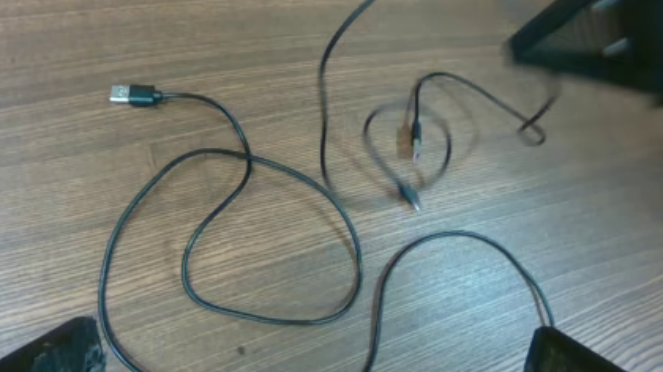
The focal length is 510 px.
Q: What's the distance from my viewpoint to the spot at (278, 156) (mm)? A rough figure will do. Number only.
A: 391
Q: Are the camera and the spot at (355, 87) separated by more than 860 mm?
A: no
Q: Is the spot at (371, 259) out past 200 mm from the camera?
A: yes
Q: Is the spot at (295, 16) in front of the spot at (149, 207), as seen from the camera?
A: no
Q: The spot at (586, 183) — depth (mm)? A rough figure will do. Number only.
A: 519
